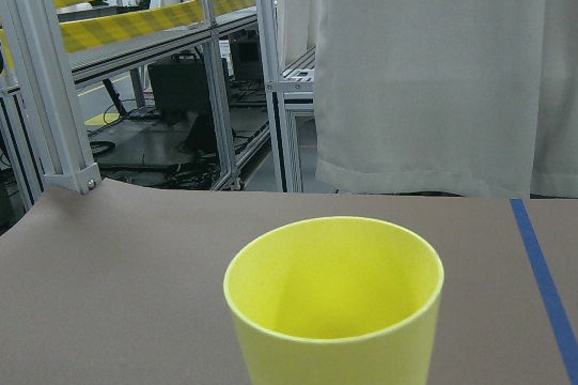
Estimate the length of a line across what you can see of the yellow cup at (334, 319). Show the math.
Actual span ≈ 6.9 cm
Edges: (233, 319), (436, 319)
Apparent span = 436 − 233 = 203 px
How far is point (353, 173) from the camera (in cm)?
101.7
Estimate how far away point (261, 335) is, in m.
0.16
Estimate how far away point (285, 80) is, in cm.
101.6
